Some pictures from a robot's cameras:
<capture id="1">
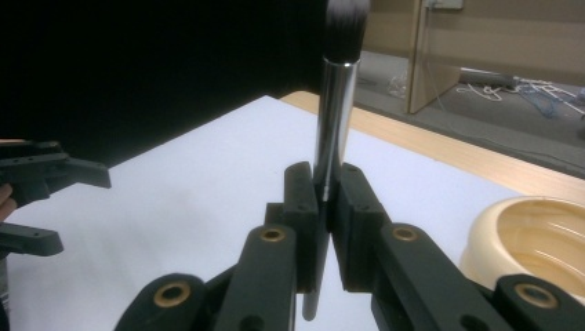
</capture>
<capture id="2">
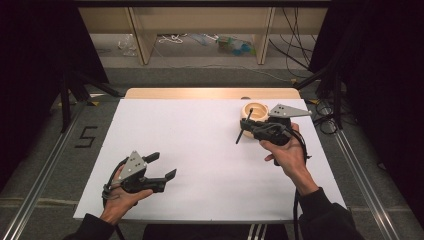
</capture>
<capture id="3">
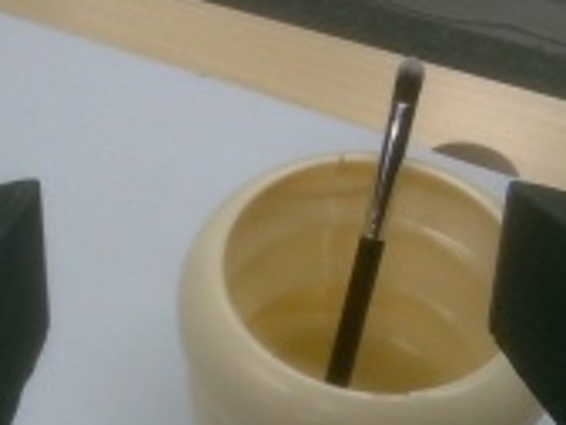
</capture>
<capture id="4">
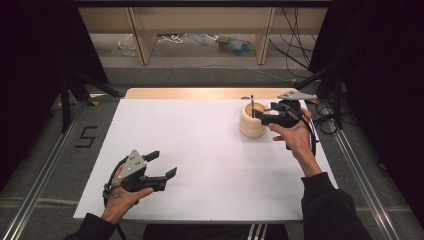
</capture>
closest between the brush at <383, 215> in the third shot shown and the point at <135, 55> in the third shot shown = the brush at <383, 215> in the third shot shown
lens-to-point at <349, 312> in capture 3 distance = 0.225 meters
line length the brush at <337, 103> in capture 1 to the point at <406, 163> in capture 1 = 0.383 meters
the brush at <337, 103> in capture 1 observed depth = 0.072 meters
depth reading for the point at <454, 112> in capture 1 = 1.834 meters
